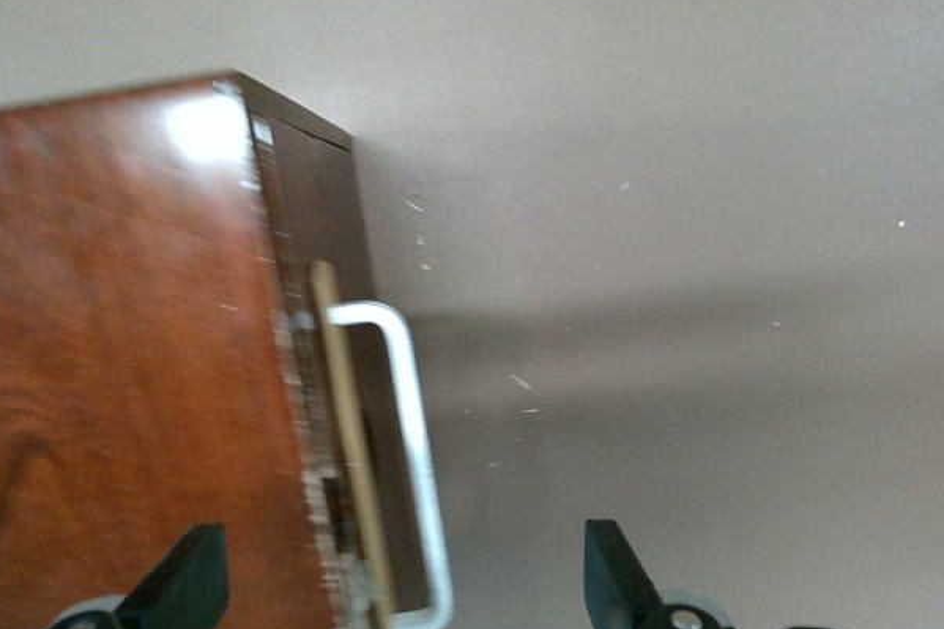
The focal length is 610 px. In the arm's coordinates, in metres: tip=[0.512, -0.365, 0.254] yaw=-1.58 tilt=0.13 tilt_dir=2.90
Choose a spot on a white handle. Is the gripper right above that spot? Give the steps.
White handle: pixel (419, 623)
Where the gripper would land: (441, 322)
Gap right in the image ≈ -0.006 m
Gap up in the image ≈ -0.106 m
Image right, in the arm's axes = (cos(yaw), sin(yaw)) = (cos(-1.58), sin(-1.58)) = (-0.009, -1.000)
Image up, in the arm's axes = (-sin(yaw), cos(yaw)) = (1.000, -0.009)
Move = gap right × image right + gap up × image up = -0.006 × (-0.009, -1.000) + (-0.106) × (1.000, -0.009) = (-0.106, 0.007) m
Target = tip + move = (0.512, -0.365) + (-0.106, 0.007) = (0.406, -0.358) m
Length of the move = √((-0.106)² + 0.007²) = 0.106 m
Lined up (within 0.02 m)? 0.106 ≥ 0.02, so no
